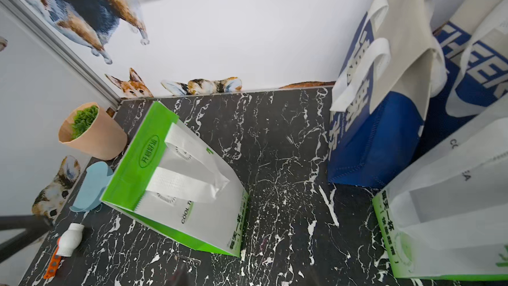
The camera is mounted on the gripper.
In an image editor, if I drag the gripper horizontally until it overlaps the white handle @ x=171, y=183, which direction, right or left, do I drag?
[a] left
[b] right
[a]
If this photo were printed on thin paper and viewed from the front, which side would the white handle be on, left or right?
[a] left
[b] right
[a]
